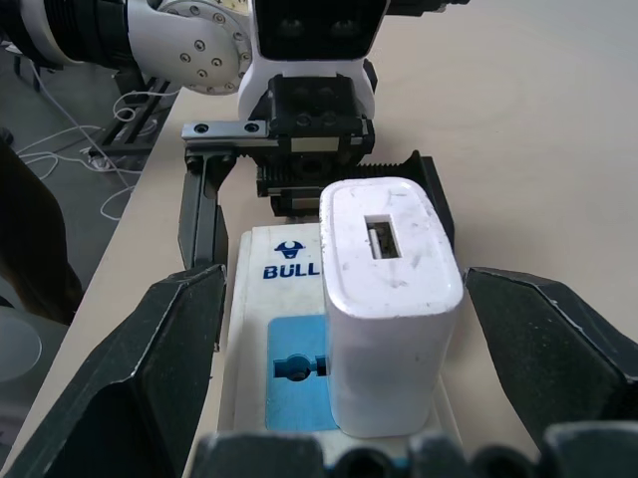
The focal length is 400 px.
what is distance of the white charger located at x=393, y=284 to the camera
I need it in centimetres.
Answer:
approx. 7.9 centimeters
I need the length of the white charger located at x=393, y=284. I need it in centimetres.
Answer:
approx. 6.4 centimeters
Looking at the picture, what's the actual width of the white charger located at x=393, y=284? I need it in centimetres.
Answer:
approx. 2.6 centimeters
